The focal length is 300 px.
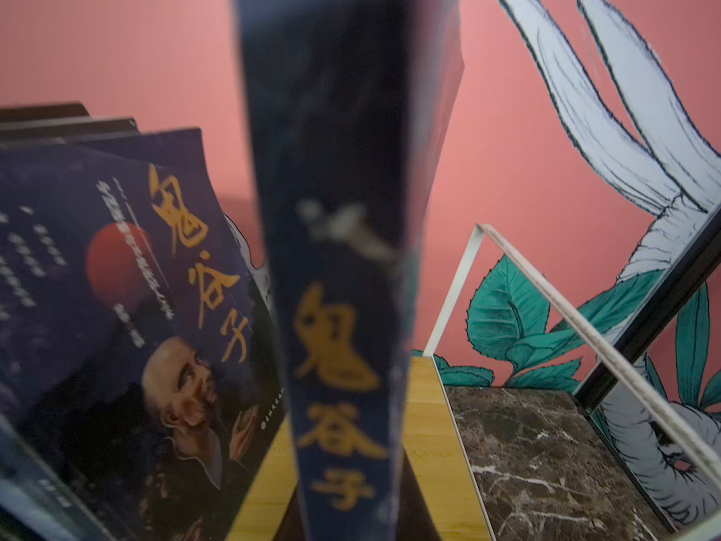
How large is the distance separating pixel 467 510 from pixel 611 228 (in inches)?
17.86

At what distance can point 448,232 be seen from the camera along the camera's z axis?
1.497 feet

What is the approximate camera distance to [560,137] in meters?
0.406

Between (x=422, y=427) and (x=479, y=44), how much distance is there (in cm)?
38.2

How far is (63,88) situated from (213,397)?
0.367 metres

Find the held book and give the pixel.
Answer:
(336, 281)

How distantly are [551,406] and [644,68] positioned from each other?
51.4cm

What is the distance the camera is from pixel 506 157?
0.413 meters

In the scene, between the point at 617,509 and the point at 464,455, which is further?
the point at 617,509

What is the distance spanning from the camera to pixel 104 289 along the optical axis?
5.03 inches

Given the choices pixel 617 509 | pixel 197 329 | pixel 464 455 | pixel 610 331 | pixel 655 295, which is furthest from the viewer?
pixel 610 331

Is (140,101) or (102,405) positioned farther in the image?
(140,101)

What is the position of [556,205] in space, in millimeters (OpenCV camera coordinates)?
(282, -87, 450)

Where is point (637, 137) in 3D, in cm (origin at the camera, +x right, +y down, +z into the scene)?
(36.0, -16.2, 41.2)

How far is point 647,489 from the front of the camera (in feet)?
1.730

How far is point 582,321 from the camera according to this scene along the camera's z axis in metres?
0.158

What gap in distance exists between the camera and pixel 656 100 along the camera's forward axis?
15.46 inches

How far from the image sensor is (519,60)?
1.188ft
